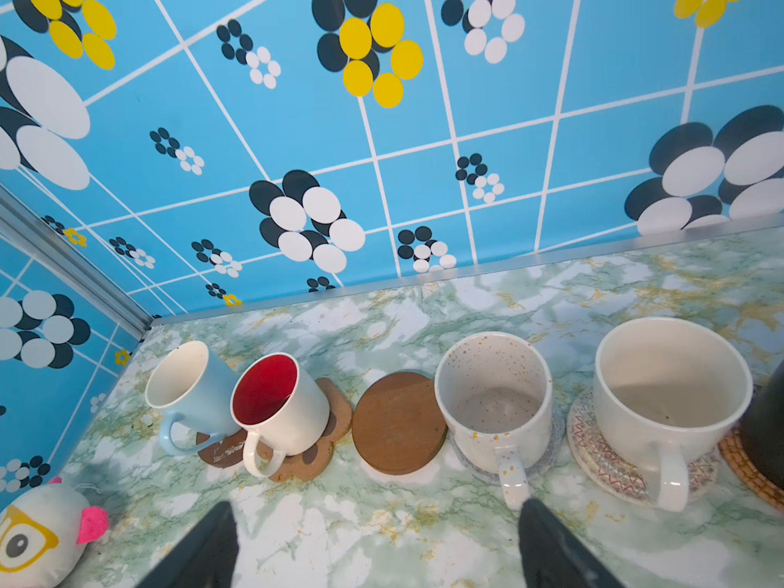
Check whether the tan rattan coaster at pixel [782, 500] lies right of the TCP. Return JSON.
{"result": true}
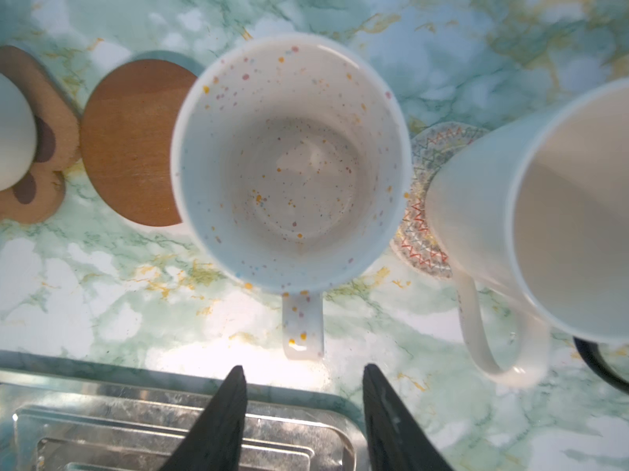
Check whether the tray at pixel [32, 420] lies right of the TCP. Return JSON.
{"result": false}
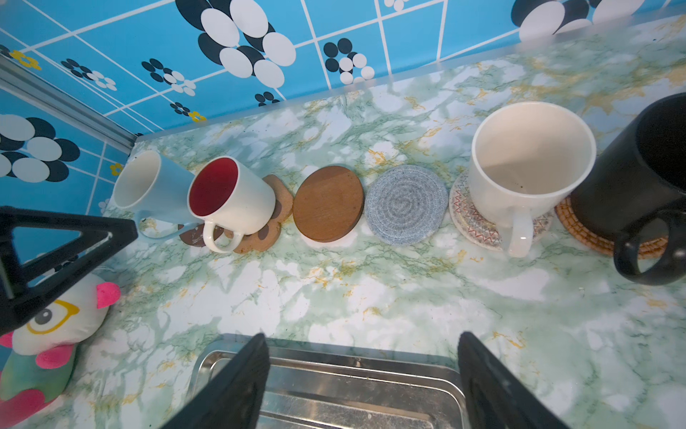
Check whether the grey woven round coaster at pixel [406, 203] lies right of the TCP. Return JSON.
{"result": true}
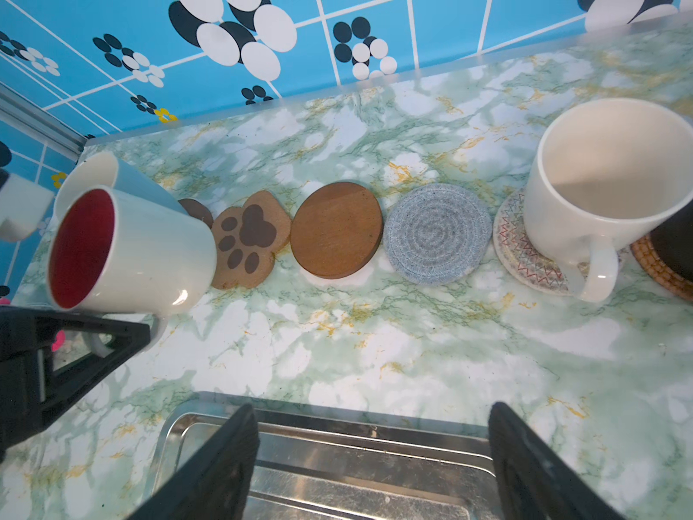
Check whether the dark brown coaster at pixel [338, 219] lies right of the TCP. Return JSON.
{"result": false}
